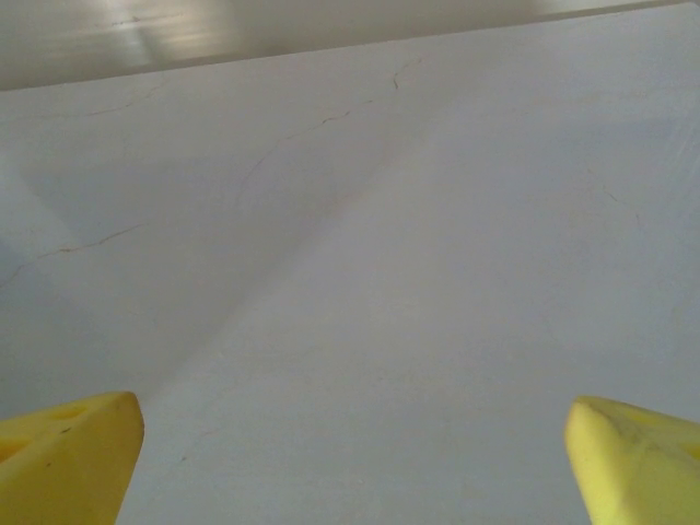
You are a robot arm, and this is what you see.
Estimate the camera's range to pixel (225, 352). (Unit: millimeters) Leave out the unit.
194

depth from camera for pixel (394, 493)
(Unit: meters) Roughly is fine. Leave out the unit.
0.15

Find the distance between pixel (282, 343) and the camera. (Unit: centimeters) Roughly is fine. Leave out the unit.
19

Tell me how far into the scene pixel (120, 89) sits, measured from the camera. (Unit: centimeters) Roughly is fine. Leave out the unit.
39

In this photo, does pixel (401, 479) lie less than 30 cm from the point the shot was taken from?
Yes

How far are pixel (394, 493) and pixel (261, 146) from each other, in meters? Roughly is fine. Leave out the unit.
0.23

